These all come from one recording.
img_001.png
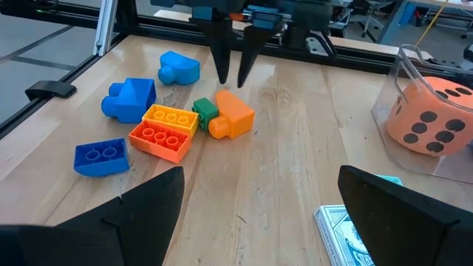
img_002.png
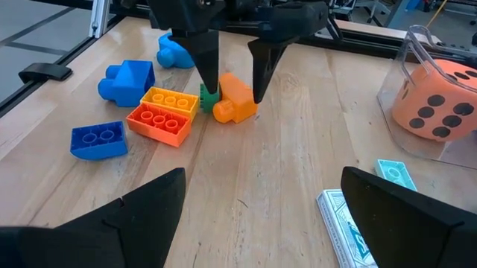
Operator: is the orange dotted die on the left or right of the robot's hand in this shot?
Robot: right
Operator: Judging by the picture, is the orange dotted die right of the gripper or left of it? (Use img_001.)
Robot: right
